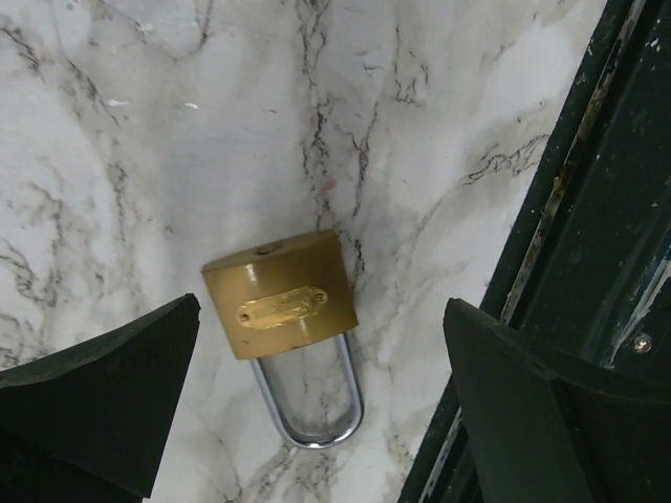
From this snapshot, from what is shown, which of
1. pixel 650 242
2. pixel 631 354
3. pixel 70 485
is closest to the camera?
pixel 70 485

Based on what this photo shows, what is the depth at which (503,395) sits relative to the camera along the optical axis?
9.7 cm

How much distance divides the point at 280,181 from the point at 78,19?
86 mm

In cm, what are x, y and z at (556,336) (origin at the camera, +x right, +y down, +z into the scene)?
(11.9, 4.4, 22.3)

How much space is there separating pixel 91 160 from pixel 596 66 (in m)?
0.210

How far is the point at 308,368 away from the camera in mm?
203

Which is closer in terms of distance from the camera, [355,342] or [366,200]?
[366,200]

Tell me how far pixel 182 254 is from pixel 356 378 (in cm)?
10.5

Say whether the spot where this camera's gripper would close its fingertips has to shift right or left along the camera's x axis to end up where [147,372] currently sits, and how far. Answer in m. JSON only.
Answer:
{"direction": "left", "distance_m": 0.045}

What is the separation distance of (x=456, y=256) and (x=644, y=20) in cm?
12.4

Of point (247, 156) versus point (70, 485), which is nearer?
point (70, 485)

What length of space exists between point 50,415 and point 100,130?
4.45 inches

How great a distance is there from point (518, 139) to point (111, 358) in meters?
0.171

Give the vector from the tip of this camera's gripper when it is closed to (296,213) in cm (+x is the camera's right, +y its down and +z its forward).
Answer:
(-1.1, -3.7, 2.4)

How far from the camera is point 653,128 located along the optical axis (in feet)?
0.612

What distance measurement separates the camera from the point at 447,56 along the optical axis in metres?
0.160

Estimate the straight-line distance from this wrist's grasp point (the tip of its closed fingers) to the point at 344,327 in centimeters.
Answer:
3.3

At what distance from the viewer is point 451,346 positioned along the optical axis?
0.143 meters

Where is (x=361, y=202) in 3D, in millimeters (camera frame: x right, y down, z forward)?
(10, -23, 176)

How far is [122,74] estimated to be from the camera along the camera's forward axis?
14.4cm

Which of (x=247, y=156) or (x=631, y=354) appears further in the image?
(x=631, y=354)

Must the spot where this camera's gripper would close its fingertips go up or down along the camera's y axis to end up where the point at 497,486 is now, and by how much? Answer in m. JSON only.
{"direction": "down", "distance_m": 0.039}

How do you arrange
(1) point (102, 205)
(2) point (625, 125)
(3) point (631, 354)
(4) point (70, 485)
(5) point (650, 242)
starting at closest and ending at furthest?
(4) point (70, 485) → (1) point (102, 205) → (2) point (625, 125) → (5) point (650, 242) → (3) point (631, 354)

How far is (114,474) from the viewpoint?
9.4 cm

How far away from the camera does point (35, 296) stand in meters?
0.168

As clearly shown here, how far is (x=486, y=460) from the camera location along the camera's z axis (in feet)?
0.356

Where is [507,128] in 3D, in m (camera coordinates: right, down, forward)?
(0.072, -0.055, 0.174)
